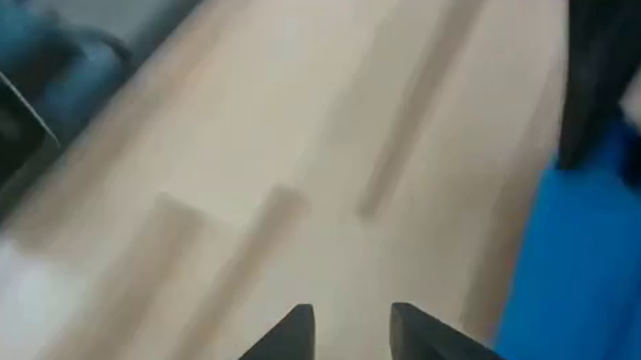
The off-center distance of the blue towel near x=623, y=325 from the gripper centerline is 11cm to the right.
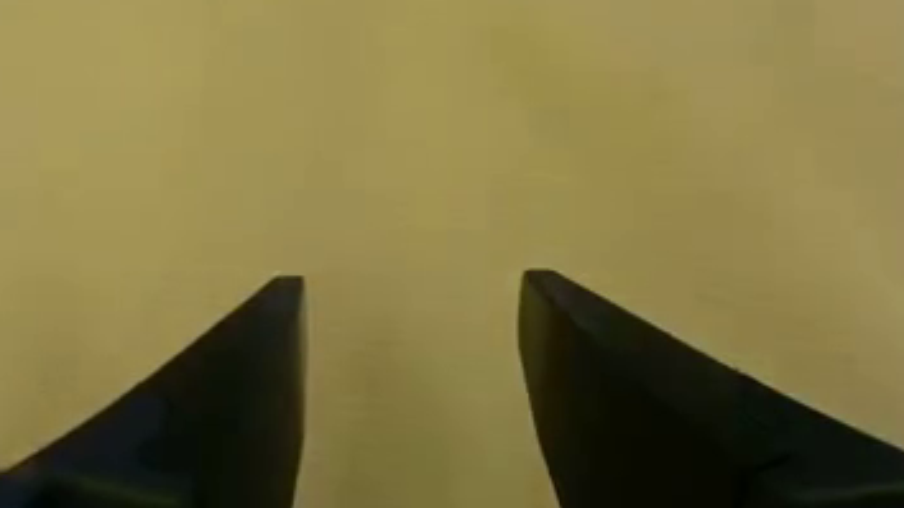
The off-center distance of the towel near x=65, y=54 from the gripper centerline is 7cm to the left.
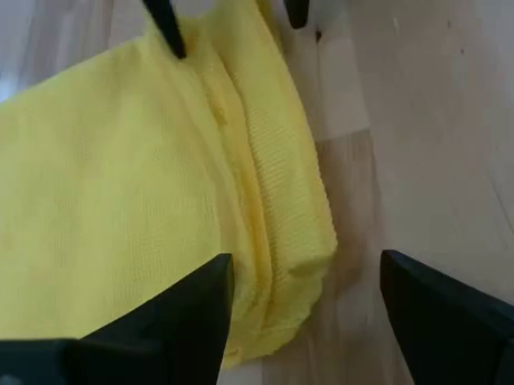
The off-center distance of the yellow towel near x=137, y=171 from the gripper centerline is 7cm to the left.
